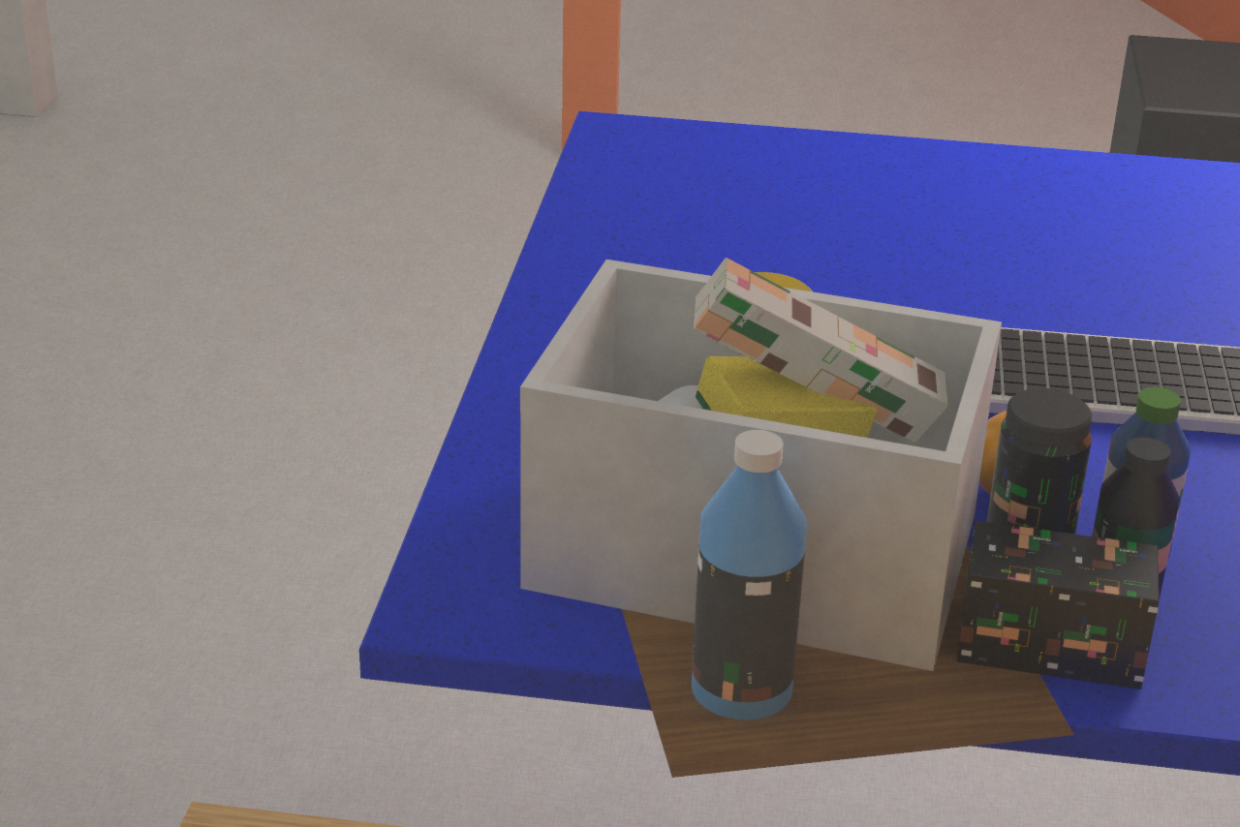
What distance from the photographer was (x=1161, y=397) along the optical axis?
145.2cm

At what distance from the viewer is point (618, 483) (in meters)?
1.385

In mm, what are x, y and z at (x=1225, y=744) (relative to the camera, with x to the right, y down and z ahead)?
(401, 219, 1333)

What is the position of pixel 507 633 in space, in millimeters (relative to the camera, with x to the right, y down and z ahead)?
(-79, 154, 1411)

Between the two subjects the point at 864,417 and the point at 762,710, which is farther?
the point at 864,417

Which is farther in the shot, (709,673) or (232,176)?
(232,176)

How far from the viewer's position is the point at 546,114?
4339mm

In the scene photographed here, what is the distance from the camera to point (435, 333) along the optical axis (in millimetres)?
3509

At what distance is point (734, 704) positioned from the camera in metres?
1.332

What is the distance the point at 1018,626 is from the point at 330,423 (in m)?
2.023

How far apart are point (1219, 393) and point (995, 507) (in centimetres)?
34.3

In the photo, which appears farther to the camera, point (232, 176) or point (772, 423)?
point (232, 176)

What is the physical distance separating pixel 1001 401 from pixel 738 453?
0.480 meters

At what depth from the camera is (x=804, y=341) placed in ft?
4.580

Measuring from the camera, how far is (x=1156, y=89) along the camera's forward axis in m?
3.002

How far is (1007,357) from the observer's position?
5.667ft

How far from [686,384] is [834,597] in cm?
24.7

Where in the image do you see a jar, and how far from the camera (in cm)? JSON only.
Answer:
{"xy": [1041, 461], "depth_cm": 139.9}
